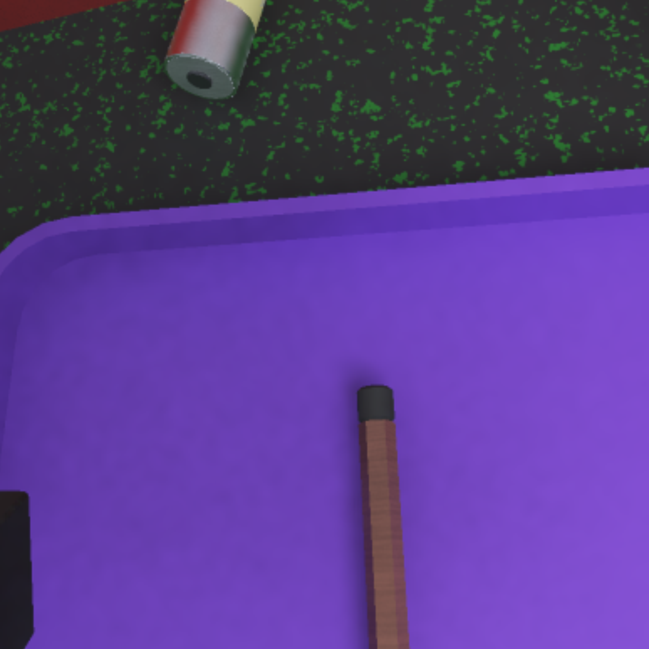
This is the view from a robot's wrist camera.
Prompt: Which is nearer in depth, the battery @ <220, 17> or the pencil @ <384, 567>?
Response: The pencil

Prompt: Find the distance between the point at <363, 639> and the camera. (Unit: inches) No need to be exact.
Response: Approximately 8 in

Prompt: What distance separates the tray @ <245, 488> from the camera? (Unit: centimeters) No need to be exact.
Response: Approximately 22 cm

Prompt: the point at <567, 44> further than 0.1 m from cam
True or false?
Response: True

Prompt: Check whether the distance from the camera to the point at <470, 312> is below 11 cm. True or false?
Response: False

